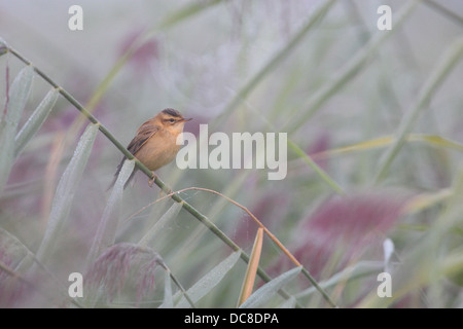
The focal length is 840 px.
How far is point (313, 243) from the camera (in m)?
0.978
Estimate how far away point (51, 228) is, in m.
0.776
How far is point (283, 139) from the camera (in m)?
1.020
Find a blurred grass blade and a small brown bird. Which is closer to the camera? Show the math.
Blurred grass blade: at (67, 191), depth ~ 79.1 cm
Small brown bird: at (155, 142), depth ~ 92.1 cm
Comparison: 79.1 < 92.1
Answer: blurred grass blade
